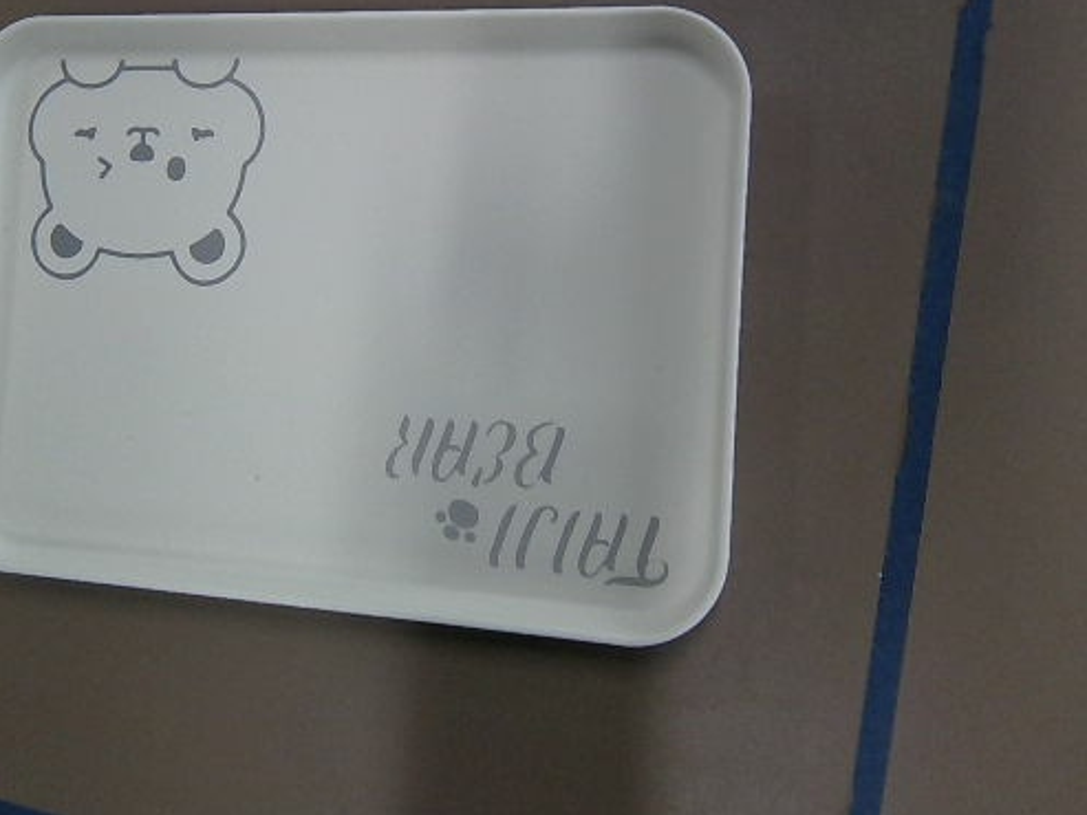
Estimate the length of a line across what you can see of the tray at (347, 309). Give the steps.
Real size ≈ 22.4 cm
Edges: (329, 609), (356, 14)
Apparent size = √((356 - 329)² + (609 - 14)²) = 596 px
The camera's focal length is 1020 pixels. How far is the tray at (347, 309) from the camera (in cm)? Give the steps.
Depth = focal length · real size / apparent size = 1020 · 22.4 / 596 = 38.3 cm
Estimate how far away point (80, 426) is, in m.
0.407
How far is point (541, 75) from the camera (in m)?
0.375
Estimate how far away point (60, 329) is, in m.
0.411
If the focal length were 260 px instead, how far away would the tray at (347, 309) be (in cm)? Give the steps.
Depth = focal length · real size / apparent size = 260 · 22.4 / 596 = 9.8 cm
